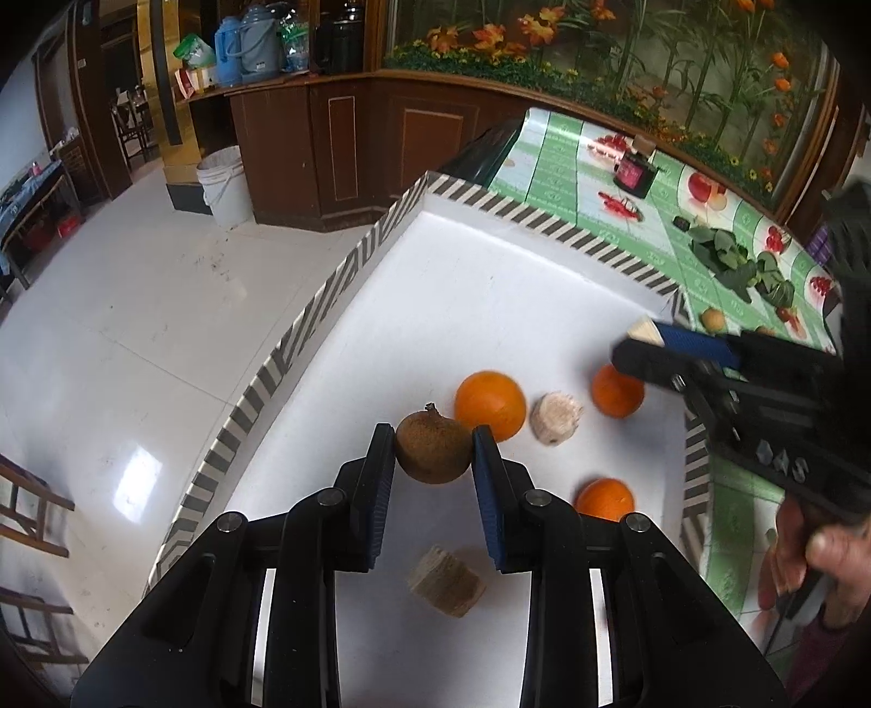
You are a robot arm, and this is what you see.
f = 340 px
Operator: will need to grip the pale chunk at (556, 418), how wide is it
(Unit: centimeters)
Robot: That'd be about 2.8 cm.
